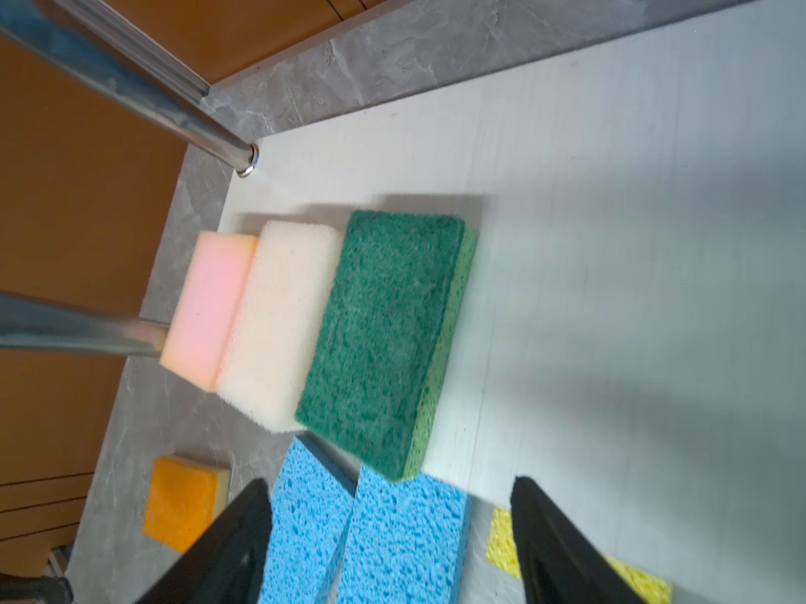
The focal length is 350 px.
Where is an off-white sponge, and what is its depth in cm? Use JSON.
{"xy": [269, 353], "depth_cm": 20.3}
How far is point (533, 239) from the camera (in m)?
0.16
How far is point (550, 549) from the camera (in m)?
0.07
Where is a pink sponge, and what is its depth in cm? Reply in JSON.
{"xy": [198, 338], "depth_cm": 24.1}
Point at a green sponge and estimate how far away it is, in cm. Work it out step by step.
Position in the image: (372, 391)
Edges: (354, 454), (418, 215)
Apparent span = √((418 − 354)² + (454 − 215)²) = 247 px
Physical span ≈ 11.3 cm
Distance from the camera = focal length × physical span / apparent span = 350 × 11.3 / 247 = 16.0 cm
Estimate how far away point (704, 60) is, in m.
0.14
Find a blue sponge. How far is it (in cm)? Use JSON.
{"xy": [409, 526], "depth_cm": 21.2}
